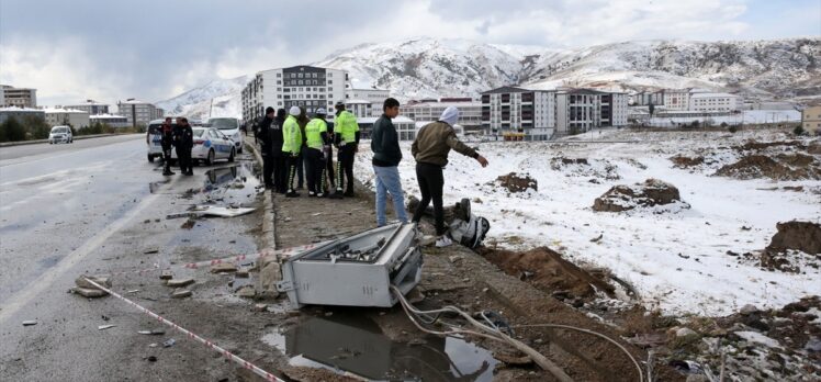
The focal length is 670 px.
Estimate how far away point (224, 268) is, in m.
7.617
